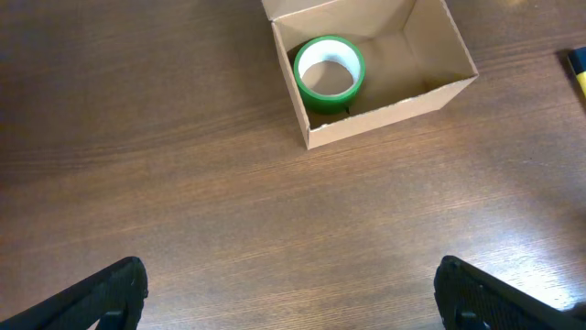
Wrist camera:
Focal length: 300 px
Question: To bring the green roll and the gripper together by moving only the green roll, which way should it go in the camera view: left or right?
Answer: left

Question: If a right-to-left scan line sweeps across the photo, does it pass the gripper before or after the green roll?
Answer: after

